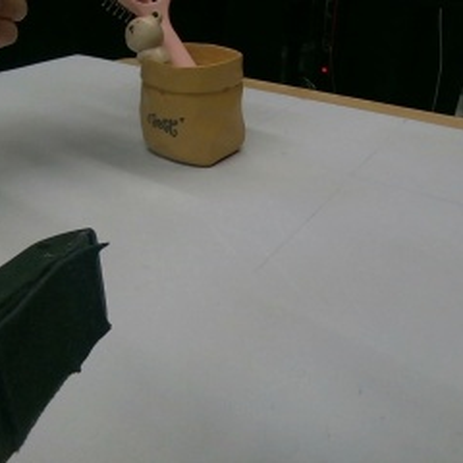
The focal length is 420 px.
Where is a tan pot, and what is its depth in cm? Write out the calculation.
Pixel: (193, 124)
Edges: (141, 105), (240, 105)
Size in the image = 240 − 141 = 99 px
Physical size ≈ 7.5 cm
Distance = focal length × physical size ÷ size in the image = 420 × 7.5 ÷ 99 = 31.8 cm
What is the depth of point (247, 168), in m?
0.33
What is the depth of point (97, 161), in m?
0.34
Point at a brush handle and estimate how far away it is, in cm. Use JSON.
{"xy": [172, 43], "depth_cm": 31.0}
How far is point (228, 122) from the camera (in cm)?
32.0
